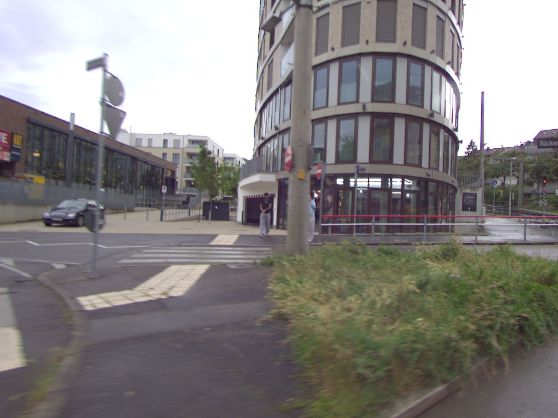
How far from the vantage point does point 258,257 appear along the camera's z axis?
36.1 feet

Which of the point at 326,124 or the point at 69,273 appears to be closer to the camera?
the point at 69,273

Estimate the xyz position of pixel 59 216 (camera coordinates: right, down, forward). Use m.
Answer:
(-11.11, 0.34, 19.92)

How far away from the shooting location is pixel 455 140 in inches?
902

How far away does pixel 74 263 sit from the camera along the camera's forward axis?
9.57 metres

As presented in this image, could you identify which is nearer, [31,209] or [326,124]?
[326,124]

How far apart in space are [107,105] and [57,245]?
22.3 feet

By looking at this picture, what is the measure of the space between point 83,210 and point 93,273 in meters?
14.7

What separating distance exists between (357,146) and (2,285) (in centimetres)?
1510

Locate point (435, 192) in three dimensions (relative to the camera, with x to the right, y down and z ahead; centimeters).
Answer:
(808, -79, 1951)

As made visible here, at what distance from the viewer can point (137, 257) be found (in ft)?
35.6

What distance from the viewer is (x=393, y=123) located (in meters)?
18.3

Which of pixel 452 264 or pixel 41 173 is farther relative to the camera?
pixel 41 173

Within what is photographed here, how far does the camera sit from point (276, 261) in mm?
8557

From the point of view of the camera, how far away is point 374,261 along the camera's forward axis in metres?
7.84

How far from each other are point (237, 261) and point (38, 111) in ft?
104

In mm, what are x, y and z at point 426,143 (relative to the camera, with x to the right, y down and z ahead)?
(7428, -3197, 19033)

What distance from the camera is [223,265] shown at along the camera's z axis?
30.6ft

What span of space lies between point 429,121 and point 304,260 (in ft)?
47.6

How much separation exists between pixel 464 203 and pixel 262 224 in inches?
656

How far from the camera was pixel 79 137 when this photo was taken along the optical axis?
128ft

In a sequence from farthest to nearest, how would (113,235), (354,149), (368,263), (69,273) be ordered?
(354,149), (113,235), (69,273), (368,263)

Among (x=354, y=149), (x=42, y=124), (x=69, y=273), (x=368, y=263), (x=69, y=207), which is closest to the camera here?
(x=368, y=263)
